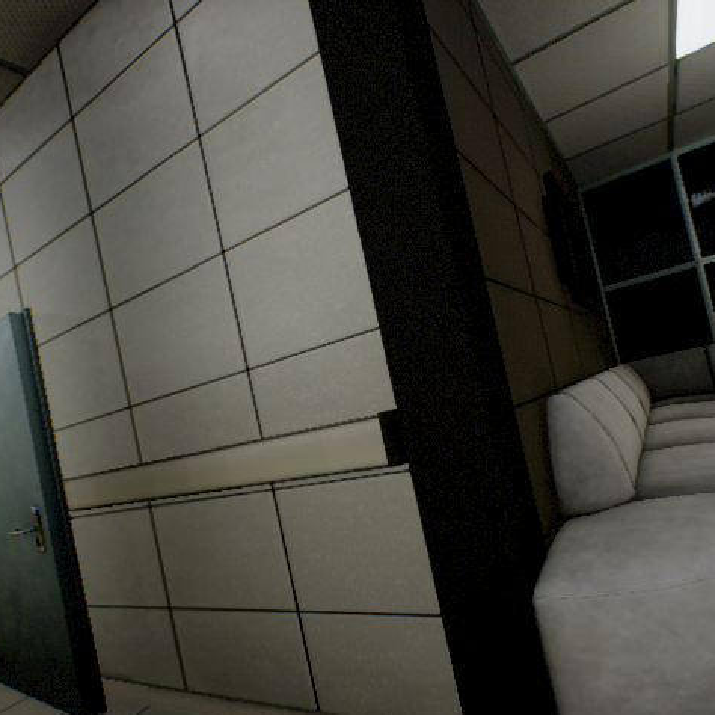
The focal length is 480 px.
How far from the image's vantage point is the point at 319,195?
5.77ft

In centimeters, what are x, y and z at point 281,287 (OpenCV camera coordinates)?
(-28, -26, 187)

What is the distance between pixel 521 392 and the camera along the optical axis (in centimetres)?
188

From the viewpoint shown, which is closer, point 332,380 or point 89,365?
point 332,380

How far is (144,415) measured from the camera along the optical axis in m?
2.36

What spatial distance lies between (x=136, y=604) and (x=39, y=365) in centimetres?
129

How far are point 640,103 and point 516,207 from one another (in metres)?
2.62

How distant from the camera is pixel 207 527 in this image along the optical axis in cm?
214

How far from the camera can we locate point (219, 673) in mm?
2127

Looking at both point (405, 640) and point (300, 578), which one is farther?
point (300, 578)

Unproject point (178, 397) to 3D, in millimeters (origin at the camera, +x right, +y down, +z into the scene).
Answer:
(-787, 188, 2213)

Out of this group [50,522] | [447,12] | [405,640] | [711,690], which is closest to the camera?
[711,690]

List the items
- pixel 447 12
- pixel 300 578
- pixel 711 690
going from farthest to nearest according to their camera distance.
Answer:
pixel 447 12
pixel 300 578
pixel 711 690

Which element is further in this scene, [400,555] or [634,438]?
[634,438]

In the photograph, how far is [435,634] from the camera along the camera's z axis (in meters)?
1.54

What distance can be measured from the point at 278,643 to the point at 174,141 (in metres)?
2.14

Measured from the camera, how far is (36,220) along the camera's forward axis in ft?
9.22

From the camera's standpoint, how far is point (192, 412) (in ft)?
7.11

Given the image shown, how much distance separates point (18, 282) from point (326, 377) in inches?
87.7

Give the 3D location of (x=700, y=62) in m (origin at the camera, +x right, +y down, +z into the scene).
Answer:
(2.68, -2.27, 3.70)

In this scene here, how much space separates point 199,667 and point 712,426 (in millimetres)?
3268

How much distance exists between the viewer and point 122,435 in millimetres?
2457

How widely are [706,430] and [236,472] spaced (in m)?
2.83
